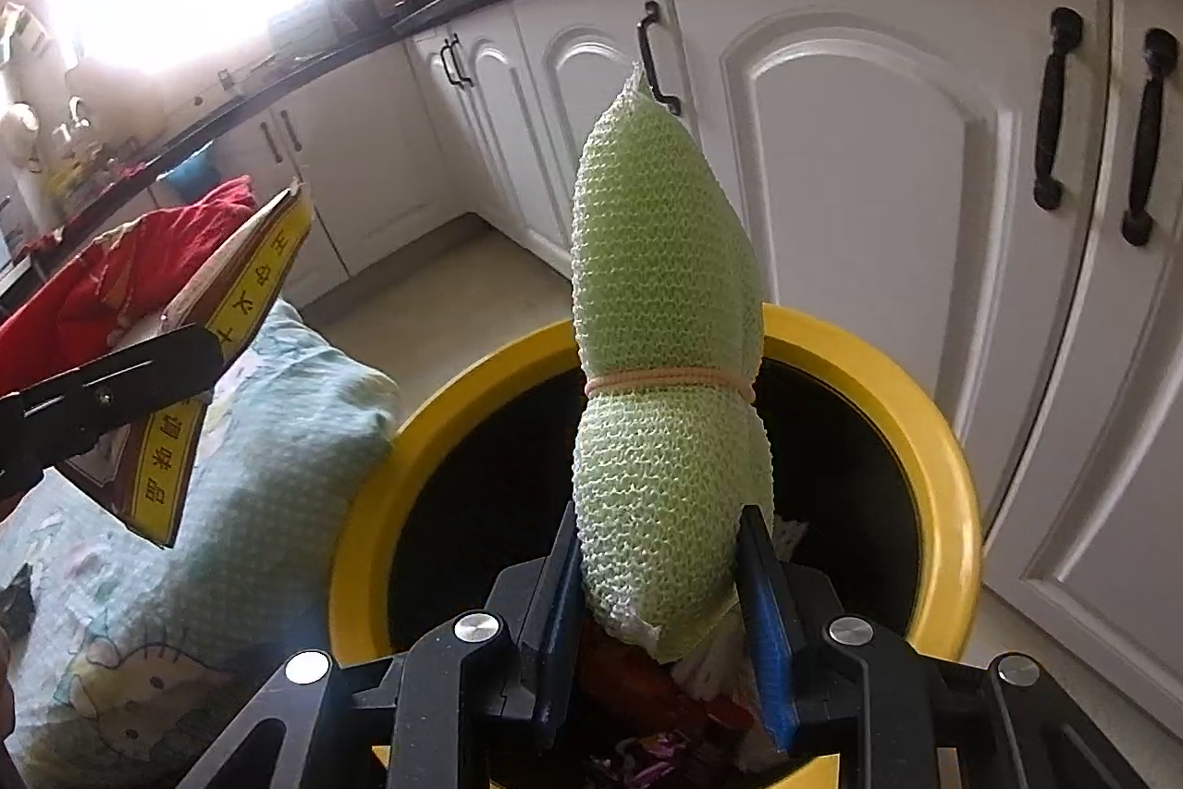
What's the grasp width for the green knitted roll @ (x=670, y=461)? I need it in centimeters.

3.9 cm

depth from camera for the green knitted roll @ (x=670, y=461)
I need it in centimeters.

10.4 cm

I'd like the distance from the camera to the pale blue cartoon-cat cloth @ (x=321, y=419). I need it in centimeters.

23.3 cm

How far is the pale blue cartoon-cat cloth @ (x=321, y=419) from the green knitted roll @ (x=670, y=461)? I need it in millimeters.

208 mm

